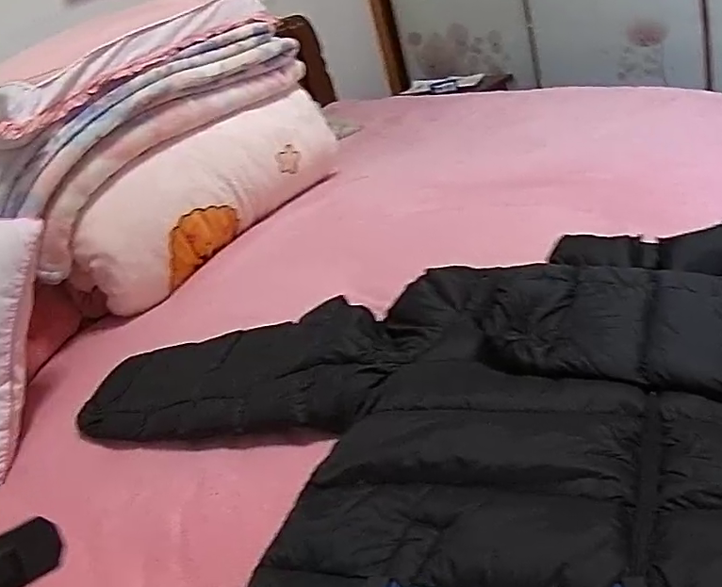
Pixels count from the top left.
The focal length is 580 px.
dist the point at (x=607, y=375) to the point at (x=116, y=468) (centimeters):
51.5
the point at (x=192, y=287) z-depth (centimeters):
97.4
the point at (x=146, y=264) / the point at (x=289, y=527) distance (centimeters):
66.1
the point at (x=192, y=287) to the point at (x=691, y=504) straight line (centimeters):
85.1
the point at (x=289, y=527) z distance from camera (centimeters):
39.3
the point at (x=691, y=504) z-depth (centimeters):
29.3
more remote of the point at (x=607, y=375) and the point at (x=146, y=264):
point at (x=146, y=264)
